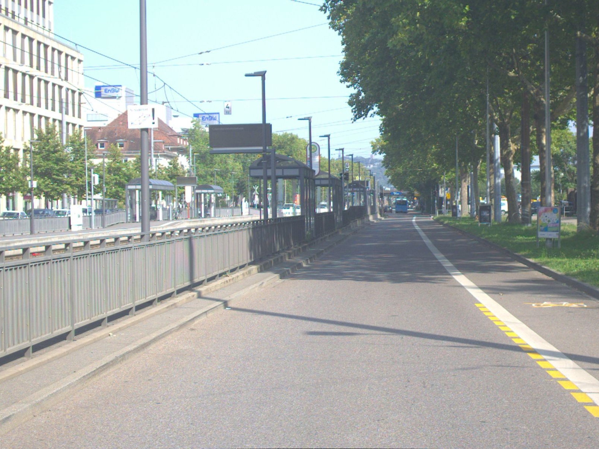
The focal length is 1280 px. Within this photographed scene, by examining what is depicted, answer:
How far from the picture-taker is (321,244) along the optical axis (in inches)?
1732

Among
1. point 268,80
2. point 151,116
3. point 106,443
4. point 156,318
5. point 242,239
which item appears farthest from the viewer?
point 268,80

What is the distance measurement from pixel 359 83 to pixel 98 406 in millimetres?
48901

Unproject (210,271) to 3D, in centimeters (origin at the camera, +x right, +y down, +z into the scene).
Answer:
(-140, 73, 2029)

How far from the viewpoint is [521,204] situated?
6976cm

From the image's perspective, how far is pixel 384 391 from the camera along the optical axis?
35.8ft

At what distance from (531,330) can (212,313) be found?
4302 millimetres

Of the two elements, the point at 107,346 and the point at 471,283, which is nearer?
the point at 107,346

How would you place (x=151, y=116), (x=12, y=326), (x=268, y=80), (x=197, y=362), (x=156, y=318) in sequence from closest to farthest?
(x=12, y=326), (x=197, y=362), (x=156, y=318), (x=151, y=116), (x=268, y=80)

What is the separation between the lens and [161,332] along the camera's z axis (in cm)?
1473

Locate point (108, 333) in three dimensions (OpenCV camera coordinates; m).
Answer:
(-2.07, 1.17, 13.90)

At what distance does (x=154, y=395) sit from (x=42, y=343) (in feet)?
4.01

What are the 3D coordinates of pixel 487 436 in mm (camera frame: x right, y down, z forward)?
(1302, 1459, 8850)

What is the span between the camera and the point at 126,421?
9282mm

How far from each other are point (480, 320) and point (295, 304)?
4.03 metres

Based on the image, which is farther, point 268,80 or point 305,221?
point 305,221

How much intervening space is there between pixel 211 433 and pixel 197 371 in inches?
131

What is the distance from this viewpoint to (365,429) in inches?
359

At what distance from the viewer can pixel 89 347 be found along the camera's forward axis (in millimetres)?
12664

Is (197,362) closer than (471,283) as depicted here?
Yes

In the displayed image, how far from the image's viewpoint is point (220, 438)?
28.6ft

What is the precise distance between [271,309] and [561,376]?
8015 millimetres

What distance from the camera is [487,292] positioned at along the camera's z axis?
23139 millimetres
